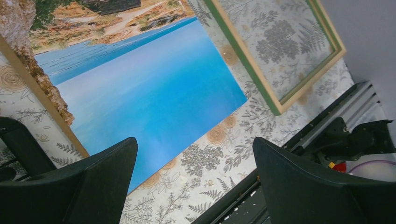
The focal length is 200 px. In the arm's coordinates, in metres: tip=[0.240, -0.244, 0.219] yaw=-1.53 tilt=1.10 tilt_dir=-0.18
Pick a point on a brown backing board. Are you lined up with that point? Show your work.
Brown backing board: at (33, 79)
Spot straight below the gripper: (148, 145)
Gap right in the image ≈ -0.167 m
Gap up in the image ≈ 0.090 m
Image right, in the arm's axes = (cos(yaw), sin(yaw)) = (cos(-1.53), sin(-1.53)) = (0.041, -0.999)
Image up, in the arm's axes = (-sin(yaw), cos(yaw)) = (0.999, 0.041)
Move = gap right × image right + gap up × image up = -0.167 × (0.041, -0.999) + 0.090 × (0.999, 0.041) = (0.083, 0.171) m
Goal = tip + move = (0.240, -0.244) + (0.083, 0.171) = (0.323, -0.073) m
Distance to move = √(0.083² + 0.171²) = 0.190 m
Lined up (within 0.02 m)? 0.190 ≥ 0.02, so no
